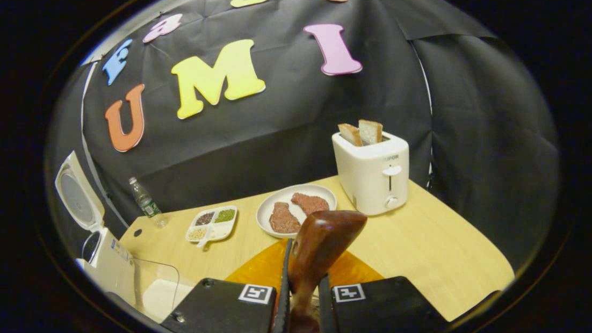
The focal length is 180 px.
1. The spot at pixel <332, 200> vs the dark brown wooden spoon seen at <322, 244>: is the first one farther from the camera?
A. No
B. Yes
B
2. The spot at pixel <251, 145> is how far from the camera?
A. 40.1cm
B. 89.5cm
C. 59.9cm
C
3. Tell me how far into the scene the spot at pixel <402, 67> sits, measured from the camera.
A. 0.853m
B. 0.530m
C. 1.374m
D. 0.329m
B
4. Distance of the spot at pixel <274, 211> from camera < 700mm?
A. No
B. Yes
B
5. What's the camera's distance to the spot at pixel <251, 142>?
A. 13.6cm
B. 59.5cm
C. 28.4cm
B
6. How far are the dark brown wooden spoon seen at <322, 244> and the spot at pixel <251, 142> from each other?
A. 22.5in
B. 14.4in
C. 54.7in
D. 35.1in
A
